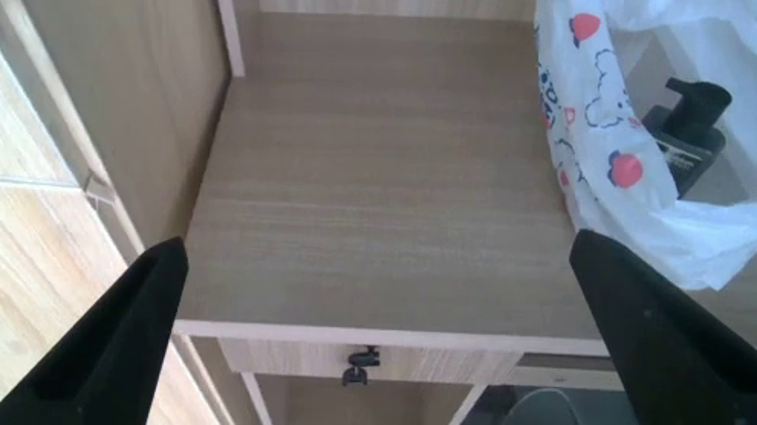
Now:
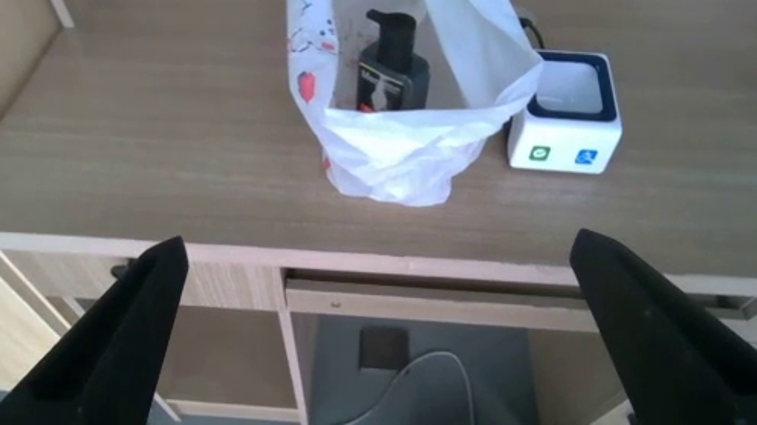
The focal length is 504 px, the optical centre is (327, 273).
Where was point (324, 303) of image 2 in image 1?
[548, 378]
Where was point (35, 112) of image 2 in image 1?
[235, 176]
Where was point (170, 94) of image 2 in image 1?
[375, 153]
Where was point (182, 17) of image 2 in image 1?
[355, 63]
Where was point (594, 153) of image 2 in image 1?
out of view
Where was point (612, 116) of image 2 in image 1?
out of view
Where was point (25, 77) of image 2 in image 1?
[206, 133]
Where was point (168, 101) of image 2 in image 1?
[376, 162]
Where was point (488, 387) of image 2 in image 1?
out of view
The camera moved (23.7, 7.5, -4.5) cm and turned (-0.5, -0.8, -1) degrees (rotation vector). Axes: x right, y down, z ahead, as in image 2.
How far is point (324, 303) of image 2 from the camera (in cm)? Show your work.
Same point in image 1: (548, 378)
Lens distortion: small
Corrected for the turn = (548, 378) rotated by (0.5, 0.8, 1) degrees = (554, 378)
Parallax in x = 554 - 324 = 230 px
Pixels from centre = 554 - 327 = 227 px
Depth = (focal length × move right - pixels from centre × move ahead) / parallax = (504 × 23.7 - 227 × (-4.5)) / 230 = (11944.8 - (-1021.5)) / 230 = 12966.3 / 230 = 56.4 cm
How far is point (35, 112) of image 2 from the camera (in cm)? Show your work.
Same point in image 1: (235, 176)
Lens distortion: small
Corrected for the turn = (235, 176) rotated by (0.5, 0.8, 1) degrees = (244, 170)
Parallax in x = 244 - 35 = 209 px
Pixels from centre = 244 - 327 = -83 px
Depth = (focal length × move right - pixels from centre × move ahead) / parallax = (504 × 23.7 - (-83) × (-4.5)) / 209 = (11944.8 - 373.5) / 209 = 11571.3 / 209 = 55.4 cm
